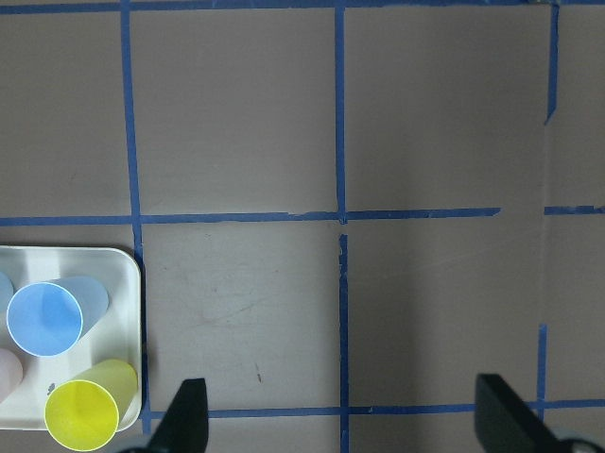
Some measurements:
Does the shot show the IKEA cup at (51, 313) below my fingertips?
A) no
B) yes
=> A
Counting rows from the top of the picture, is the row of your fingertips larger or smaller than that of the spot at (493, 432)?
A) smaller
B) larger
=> A
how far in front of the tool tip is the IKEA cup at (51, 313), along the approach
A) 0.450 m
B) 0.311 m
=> B
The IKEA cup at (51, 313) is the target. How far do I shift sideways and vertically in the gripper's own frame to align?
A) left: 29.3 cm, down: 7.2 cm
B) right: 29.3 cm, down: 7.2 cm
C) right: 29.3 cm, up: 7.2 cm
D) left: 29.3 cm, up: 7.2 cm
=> A
